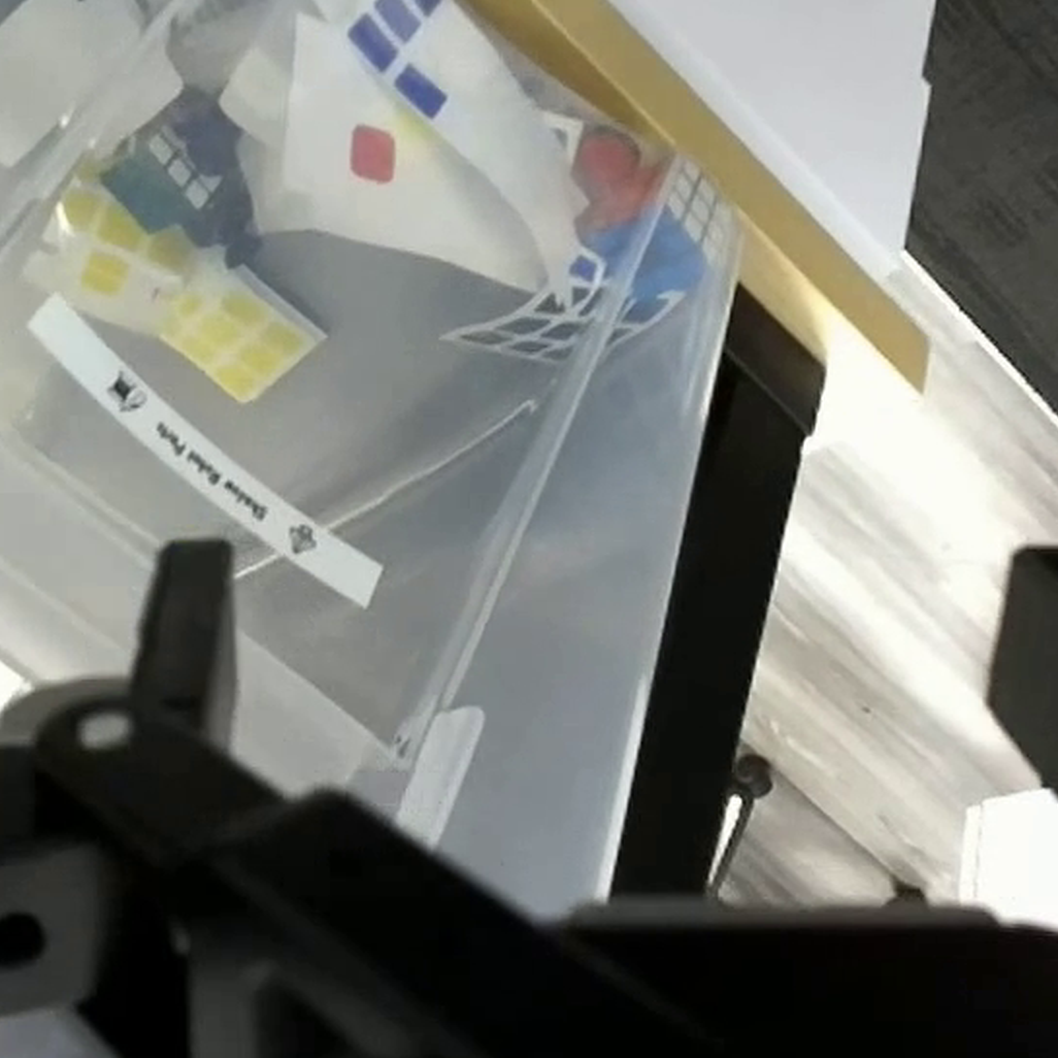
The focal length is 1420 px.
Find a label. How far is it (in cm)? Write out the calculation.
Location: (195, 451)
Edges: (33, 316), (370, 599)
Apparent span = √((370 − 33)² + (599 − 316)²) = 440 px
True span ≈ 9.3 cm
Distance = focal length × true span / apparent span = 1420 × 9.3 / 440 = 30.0 cm
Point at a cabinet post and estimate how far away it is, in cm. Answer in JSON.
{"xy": [732, 585], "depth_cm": 46.1}
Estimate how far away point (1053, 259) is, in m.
1.497
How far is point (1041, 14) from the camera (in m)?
1.329
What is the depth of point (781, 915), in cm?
9.7
